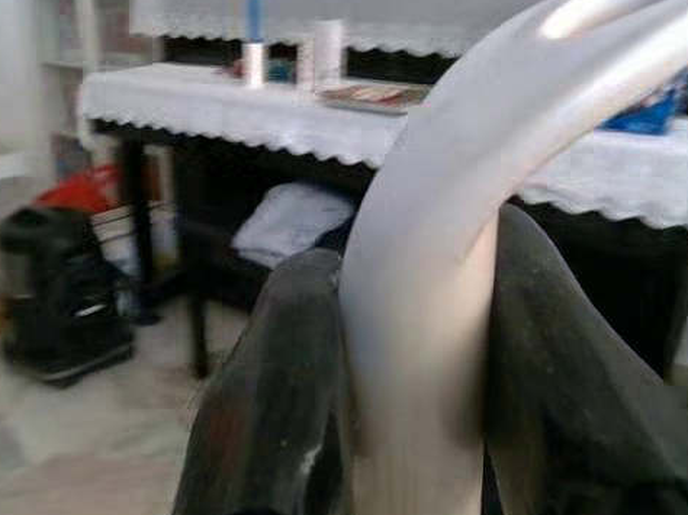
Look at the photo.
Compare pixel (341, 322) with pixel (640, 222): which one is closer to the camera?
Pixel (341, 322) is closer.
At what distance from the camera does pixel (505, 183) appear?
Roughly 6.4 cm from the viewpoint.
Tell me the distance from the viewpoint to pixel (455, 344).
7.2 cm.
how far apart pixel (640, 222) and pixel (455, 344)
approx 94.7 cm
